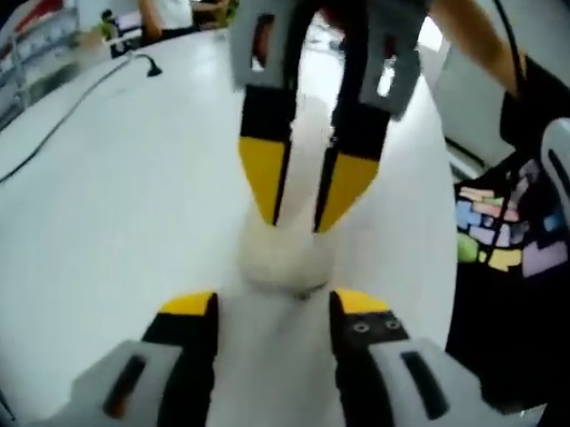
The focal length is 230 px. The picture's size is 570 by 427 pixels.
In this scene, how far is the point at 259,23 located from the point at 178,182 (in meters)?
0.155

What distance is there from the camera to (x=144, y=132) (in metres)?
0.234

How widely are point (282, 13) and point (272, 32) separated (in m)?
0.011

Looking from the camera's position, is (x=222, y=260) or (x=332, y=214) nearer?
(x=332, y=214)

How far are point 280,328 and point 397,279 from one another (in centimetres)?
9.1

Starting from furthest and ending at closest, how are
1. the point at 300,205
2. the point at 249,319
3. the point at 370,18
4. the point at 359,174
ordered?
the point at 300,205, the point at 249,319, the point at 359,174, the point at 370,18

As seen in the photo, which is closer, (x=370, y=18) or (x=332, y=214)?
(x=370, y=18)

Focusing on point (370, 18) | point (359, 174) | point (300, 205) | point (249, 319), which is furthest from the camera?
point (300, 205)

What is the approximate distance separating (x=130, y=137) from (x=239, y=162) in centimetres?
16.1

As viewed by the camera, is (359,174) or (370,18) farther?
(359,174)

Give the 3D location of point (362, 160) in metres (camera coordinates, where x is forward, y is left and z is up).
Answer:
(0.098, -0.036, 0.024)

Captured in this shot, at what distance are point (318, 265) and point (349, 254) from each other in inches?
1.29

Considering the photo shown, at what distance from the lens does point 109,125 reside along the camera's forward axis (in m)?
0.245

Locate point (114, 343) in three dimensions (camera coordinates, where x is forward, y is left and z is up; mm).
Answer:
(95, 107, -88)

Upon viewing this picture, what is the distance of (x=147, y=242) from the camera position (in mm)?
146

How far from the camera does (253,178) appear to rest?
0.353 ft

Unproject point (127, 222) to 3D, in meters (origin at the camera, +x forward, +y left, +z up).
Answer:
(0.154, 0.130, -0.010)

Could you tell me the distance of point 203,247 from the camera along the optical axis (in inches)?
5.94

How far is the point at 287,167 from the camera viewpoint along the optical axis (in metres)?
0.112

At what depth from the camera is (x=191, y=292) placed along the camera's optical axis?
130mm

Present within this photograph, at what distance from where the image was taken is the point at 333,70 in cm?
47.1

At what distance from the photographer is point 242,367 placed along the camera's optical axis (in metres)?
0.106

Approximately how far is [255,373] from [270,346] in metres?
0.019
